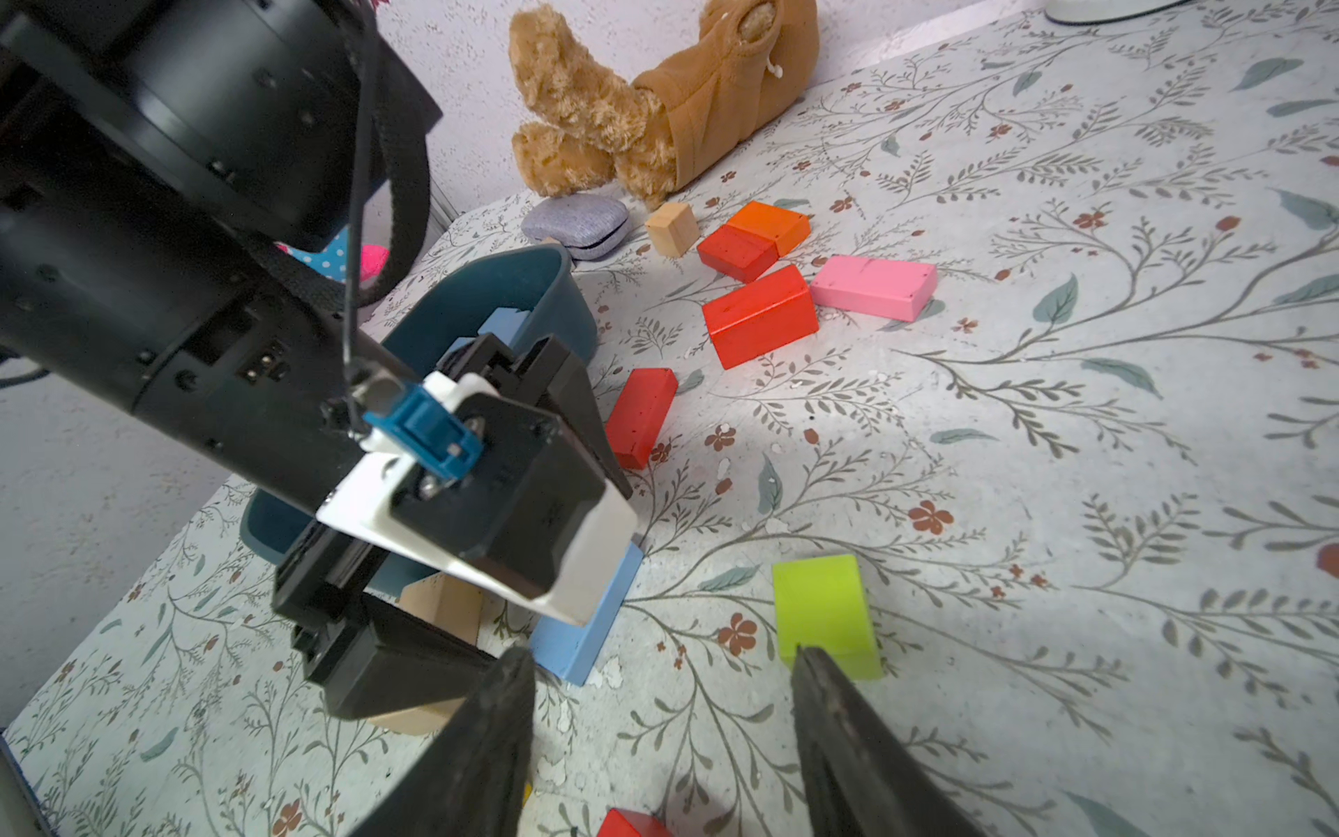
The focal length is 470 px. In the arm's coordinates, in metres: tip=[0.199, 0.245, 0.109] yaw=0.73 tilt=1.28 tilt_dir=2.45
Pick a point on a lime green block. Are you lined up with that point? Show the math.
Lime green block: pixel (821, 616)
Where the gripper would land if lowered straight down: (797, 770)
Gap right in the picture ≈ 0.023 m
Gap up in the picture ≈ 0.033 m
Picture right, in the arm's axes = (cos(yaw), sin(yaw)) = (cos(0.73), sin(0.73)) = (0.745, 0.667)
Picture up, in the arm's axes = (-sin(yaw), cos(yaw)) = (-0.667, 0.745)
Move = gap right × picture right + gap up × picture up = 0.023 × (0.745, 0.667) + 0.033 × (-0.667, 0.745) = (-0.005, 0.040) m
New position = tip + move = (0.199, 0.245) + (-0.005, 0.040) = (0.194, 0.285) m
Distance to move = √((-0.005)² + 0.040²) = 0.040 m
Lined up (within 0.02 m)? 0.040 ≥ 0.02, so no
